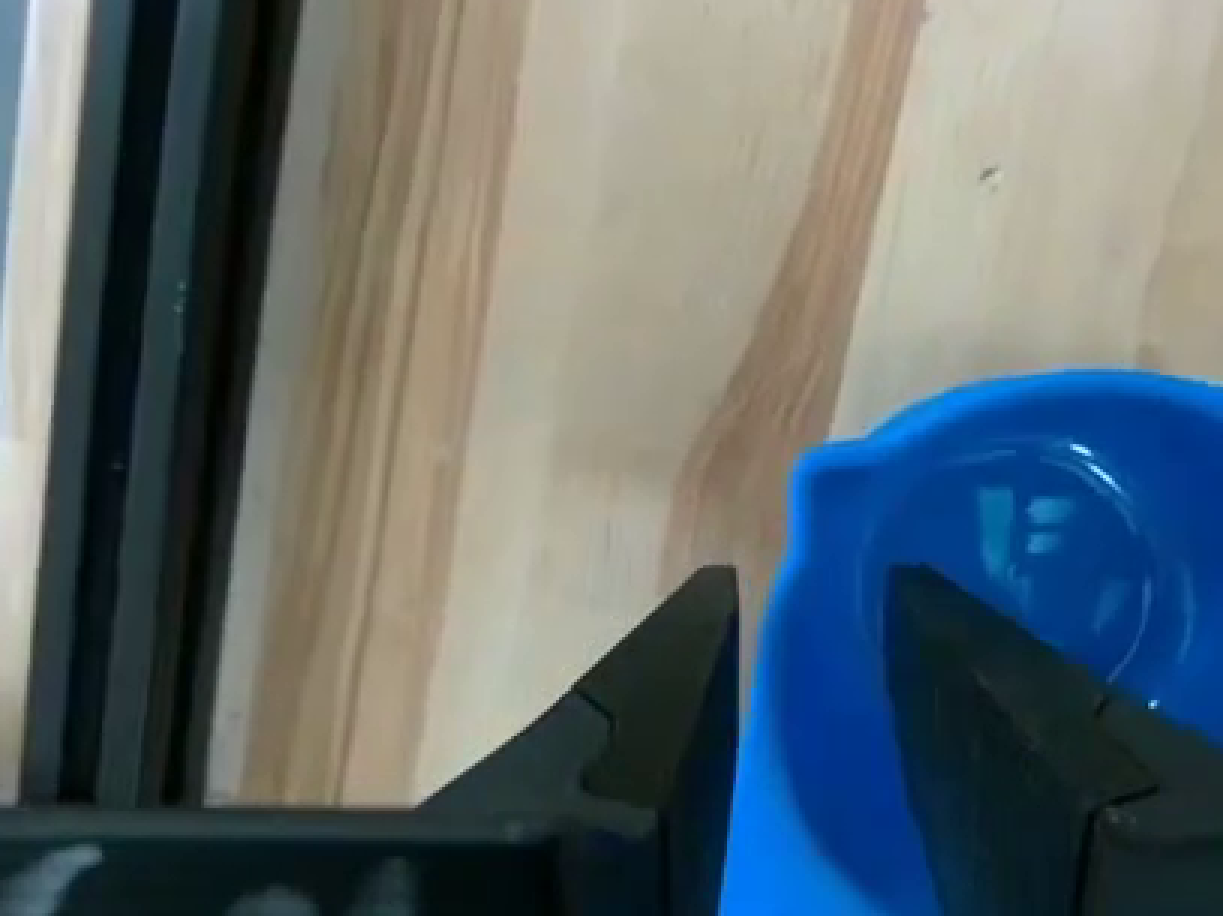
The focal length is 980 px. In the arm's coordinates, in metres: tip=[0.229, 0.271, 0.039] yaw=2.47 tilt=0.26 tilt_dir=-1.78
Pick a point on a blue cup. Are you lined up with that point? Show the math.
Blue cup: pixel (1107, 617)
Spot straight below the gripper: (825, 602)
Error right in the picture ≈ 0.041 m
Error up in the picture ≈ -0.012 m
Picture right, in the arm's axes = (cos(yaw), sin(yaw)) = (cos(2.47), sin(2.47)) = (-0.783, 0.622)
Picture up, in the arm's axes = (-sin(yaw), cos(yaw)) = (-0.622, -0.783)
Move = error right * picture right + error up * picture up = 0.041 * (-0.783, 0.622) + (-0.012) * (-0.622, -0.783) = (-0.025, 0.035) m
Goal = tip + move = (0.229, 0.271) + (-0.025, 0.035) = (0.204, 0.306) m
Length of the move = sqrt((-0.025)^2 + 0.035^2) = 0.043 m
Lined up (within 0.02 m)? 0.043 >= 0.02, so no
